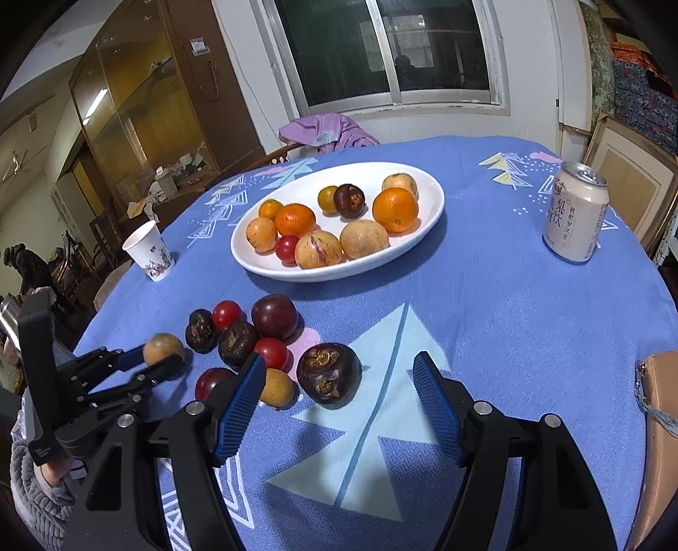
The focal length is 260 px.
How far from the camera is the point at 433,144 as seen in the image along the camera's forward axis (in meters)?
0.456

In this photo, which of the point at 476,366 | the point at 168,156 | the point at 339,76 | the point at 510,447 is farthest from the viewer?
the point at 168,156

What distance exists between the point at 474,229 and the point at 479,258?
0.159ft

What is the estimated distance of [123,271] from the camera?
134.7cm

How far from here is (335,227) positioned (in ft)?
1.015

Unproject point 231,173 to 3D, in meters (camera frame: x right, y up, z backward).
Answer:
(-0.542, 0.572, -1.123)

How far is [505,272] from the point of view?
0.678ft

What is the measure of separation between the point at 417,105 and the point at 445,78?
242mm

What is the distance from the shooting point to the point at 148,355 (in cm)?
18.8

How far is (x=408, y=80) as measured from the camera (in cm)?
99.8

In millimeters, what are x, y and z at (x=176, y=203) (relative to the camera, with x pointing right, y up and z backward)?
(-833, 435, -1081)

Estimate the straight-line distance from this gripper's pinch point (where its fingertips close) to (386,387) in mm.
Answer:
57

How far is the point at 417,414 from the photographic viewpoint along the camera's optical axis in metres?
0.147

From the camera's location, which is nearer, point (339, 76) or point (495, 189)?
point (495, 189)

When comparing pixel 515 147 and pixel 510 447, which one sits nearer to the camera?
pixel 510 447

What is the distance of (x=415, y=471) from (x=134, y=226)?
187.0 cm

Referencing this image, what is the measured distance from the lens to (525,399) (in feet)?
0.423

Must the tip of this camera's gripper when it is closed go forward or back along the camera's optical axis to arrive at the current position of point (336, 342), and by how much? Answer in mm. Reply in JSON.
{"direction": "forward", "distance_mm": 73}

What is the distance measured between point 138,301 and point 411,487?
44.3 centimetres

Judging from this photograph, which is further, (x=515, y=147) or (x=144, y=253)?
(x=515, y=147)

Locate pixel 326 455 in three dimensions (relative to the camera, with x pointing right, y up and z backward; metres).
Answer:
(-0.009, -0.106, -0.142)

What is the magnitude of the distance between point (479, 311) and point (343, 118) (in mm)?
1048

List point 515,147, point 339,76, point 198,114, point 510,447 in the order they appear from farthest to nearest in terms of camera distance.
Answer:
1. point 339,76
2. point 198,114
3. point 515,147
4. point 510,447

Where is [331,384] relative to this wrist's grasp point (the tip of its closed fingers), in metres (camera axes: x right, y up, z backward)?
(-0.007, -0.023, -0.028)

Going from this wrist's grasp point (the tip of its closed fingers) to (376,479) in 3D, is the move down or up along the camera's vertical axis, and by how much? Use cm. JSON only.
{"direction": "down", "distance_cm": 7.6}

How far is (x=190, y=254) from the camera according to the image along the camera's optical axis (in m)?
0.384

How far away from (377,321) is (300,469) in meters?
0.127
